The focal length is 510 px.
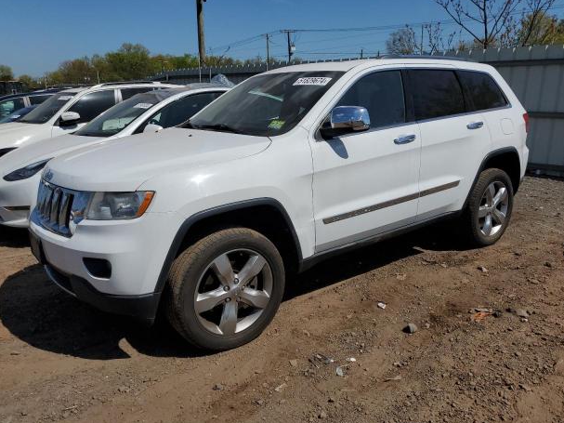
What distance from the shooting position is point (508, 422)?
2.61m

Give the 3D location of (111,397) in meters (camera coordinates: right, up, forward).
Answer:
(-0.97, -1.06, 2.93)

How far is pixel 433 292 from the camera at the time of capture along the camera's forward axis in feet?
14.0

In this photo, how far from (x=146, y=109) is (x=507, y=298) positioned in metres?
4.46

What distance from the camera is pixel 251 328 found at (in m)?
3.43

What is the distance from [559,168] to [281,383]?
780cm

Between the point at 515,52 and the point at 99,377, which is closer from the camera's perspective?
the point at 99,377

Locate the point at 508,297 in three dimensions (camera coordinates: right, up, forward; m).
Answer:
(1.82, -0.69, 4.12)

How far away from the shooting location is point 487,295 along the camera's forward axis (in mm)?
4184

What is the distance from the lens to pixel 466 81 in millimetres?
4901

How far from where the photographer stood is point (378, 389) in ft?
9.67

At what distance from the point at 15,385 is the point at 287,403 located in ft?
5.42

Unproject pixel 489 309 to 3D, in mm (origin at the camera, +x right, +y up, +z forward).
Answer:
(1581, -744, 3918)

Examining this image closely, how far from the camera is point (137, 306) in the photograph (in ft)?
9.67

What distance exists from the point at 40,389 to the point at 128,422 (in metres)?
0.69

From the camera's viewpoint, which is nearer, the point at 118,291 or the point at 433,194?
the point at 118,291

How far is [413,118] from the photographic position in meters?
4.30

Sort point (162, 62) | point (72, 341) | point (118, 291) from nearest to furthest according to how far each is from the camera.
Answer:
point (118, 291) → point (72, 341) → point (162, 62)

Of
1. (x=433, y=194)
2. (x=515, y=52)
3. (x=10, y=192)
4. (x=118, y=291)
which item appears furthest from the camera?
(x=515, y=52)

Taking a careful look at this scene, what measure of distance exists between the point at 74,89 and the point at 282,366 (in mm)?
7249

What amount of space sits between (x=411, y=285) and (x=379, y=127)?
1.39 meters

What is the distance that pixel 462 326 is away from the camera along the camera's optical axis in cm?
365

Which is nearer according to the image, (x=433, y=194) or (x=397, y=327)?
(x=397, y=327)
